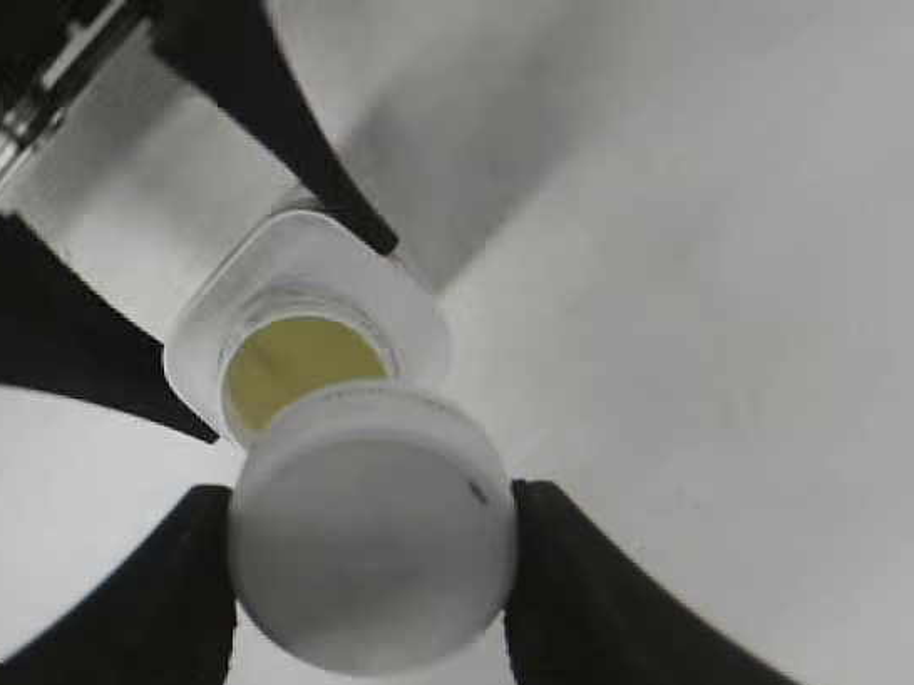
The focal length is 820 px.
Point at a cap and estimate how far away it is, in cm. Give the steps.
Pixel: (374, 550)
Edges: (372, 381), (372, 674)
Span in the image = 674 − 381 = 293 px
Physical span ≈ 3.9 cm
Distance = focal length × physical span / span in the image = 820 × 3.9 / 293 = 10.9 cm
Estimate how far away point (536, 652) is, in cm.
10.4
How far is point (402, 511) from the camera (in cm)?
10.3
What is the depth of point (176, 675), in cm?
8.7
